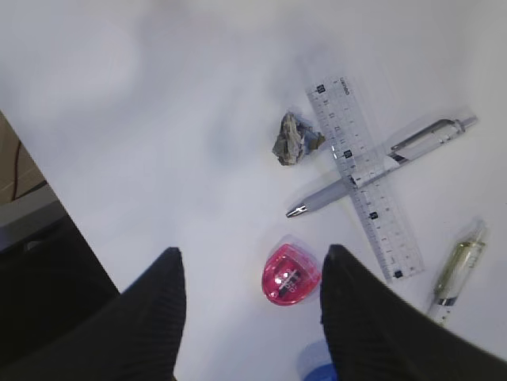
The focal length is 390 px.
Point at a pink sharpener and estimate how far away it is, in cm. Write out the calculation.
Pixel: (291, 274)
Edge pixels: (267, 260), (311, 294)
Size in the image = sqrt((311 - 267)**2 + (294 - 260)**2) = 56 px
Physical size ~ 4.0 cm
Distance from the camera = focal length * physical size / size in the image = 390 * 4.0 / 56 = 27.9 cm
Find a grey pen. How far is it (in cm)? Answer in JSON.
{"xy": [381, 166], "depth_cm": 28.2}
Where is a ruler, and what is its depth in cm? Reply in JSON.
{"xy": [364, 178], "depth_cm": 28.3}
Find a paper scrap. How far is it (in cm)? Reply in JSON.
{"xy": [295, 138], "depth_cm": 27.9}
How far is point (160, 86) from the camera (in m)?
0.305
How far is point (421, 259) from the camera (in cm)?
29.1
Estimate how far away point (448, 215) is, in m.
0.287
